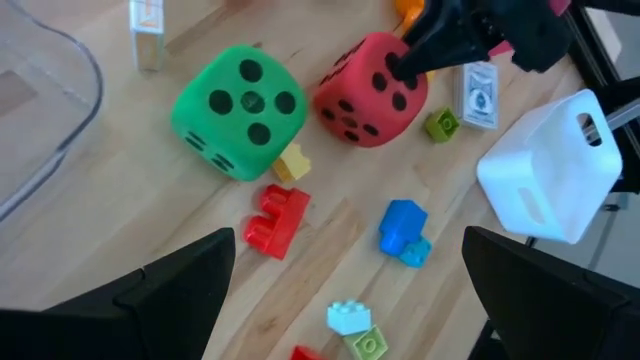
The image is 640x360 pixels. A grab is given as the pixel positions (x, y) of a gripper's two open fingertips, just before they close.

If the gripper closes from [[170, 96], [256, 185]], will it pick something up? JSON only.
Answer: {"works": true}

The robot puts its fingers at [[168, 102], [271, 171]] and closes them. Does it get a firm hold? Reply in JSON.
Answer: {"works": true}

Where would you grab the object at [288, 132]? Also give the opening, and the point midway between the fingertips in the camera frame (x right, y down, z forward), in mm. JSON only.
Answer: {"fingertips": [[180, 88], [267, 174]], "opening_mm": 90, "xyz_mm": [-74, -38, 249]}

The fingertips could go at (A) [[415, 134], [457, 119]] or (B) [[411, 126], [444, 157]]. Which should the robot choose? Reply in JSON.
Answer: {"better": "A", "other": "slips"}

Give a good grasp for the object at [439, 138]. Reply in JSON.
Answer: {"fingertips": [[419, 111], [451, 142]]}

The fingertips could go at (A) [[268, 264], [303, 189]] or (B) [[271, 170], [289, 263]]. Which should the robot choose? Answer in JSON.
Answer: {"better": "A", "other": "blocked"}

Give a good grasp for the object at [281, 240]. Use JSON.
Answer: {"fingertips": [[237, 253], [308, 189]]}

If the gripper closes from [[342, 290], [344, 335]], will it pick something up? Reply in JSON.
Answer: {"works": true}

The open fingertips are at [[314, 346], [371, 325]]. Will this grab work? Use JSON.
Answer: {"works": false, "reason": "slips"}

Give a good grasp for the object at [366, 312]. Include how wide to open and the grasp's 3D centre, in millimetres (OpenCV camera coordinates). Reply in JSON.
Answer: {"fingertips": [[314, 324], [369, 303]], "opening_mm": 66, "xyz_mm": [21, 133, 330]}

